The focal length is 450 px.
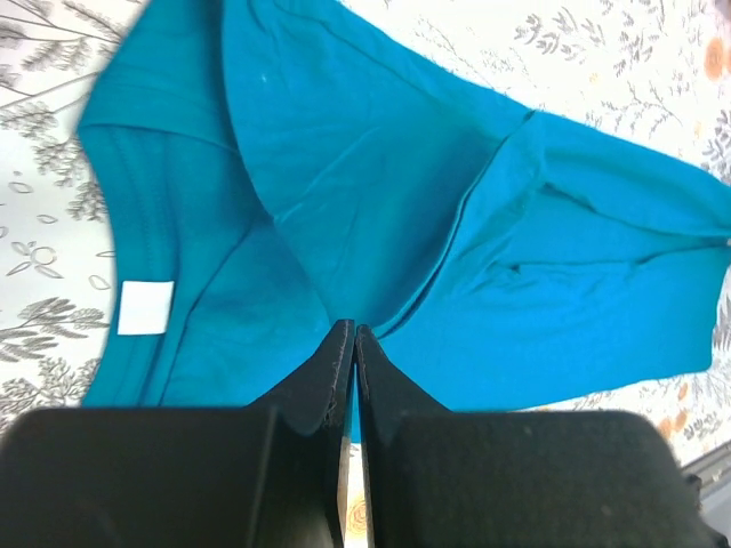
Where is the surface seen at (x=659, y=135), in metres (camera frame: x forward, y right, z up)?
(0.408, 0.280, 0.132)

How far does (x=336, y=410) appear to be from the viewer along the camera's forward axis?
0.260 ft

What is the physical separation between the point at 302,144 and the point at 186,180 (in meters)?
0.063

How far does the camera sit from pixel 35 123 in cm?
18.1

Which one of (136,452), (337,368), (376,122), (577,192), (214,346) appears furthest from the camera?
(577,192)

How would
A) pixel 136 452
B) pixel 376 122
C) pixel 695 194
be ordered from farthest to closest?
pixel 695 194
pixel 376 122
pixel 136 452

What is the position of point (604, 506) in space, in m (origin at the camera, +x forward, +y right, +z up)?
(0.029, 0.016, -0.015)

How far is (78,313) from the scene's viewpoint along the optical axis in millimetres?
201

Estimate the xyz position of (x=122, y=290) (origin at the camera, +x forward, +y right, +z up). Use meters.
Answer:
(0.205, -0.107, -0.006)

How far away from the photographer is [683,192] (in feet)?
1.330

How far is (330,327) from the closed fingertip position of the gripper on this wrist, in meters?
0.115

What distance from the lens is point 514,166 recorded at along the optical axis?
30.3 centimetres

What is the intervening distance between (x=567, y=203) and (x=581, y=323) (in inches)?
4.29

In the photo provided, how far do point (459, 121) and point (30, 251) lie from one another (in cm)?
24.1

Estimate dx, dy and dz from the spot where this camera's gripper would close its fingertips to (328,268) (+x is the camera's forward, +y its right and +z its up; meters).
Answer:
(0.107, -0.015, 0.023)

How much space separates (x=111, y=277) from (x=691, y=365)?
587 mm

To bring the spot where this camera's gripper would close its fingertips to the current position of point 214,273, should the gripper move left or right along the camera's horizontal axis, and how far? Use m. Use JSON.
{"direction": "left", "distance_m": 0.070}

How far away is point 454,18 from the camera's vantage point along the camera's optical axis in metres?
0.275

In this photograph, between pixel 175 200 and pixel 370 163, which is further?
pixel 370 163

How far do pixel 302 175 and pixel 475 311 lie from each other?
160mm

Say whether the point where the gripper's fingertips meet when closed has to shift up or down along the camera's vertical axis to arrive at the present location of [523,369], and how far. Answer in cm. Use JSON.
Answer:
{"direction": "down", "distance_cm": 5.5}

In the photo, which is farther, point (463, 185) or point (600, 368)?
point (600, 368)

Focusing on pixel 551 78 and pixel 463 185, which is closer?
pixel 463 185

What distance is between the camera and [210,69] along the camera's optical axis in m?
0.209

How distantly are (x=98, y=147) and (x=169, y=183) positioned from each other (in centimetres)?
3.2

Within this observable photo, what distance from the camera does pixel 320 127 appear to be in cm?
24.3

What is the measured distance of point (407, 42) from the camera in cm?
26.1
